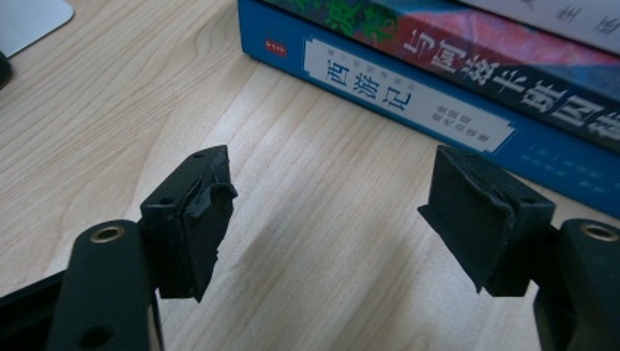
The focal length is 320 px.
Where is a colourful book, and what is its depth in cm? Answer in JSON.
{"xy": [552, 76], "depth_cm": 9.0}
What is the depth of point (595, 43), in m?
0.090
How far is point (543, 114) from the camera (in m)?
0.099
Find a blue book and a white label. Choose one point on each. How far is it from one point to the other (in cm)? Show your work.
Blue book: at (546, 155), depth ≈ 11.2 cm
White label: at (356, 76), depth ≈ 13.0 cm
Offset across the image ≈ 7.3 cm
Depth offset = 13.0 − 11.2 = 1.8 cm
Total distance = √(offset across the image² + depth offset²) = √(7.3² + 1.8²) = 7.5 cm
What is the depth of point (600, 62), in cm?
8.9
